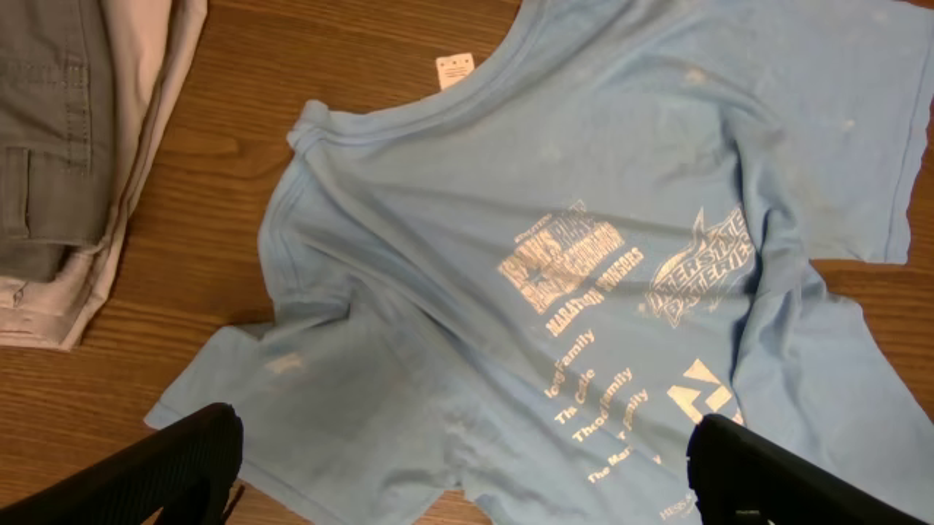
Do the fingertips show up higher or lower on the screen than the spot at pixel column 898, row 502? The fingertips are higher in the shot.
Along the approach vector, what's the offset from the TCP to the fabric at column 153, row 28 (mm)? Still 242 mm.
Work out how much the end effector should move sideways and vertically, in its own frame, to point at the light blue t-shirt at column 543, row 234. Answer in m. Move 0.054 m to the right and 0.060 m down.
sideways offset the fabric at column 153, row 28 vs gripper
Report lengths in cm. It's 18.8 cm to the left.
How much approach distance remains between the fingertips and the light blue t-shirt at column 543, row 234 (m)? 0.248 m or so.
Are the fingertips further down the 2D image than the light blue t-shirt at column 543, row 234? Yes.
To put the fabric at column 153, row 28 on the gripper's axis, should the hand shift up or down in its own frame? In the end effector's frame, the vertical direction toward the fabric at column 153, row 28 is up.
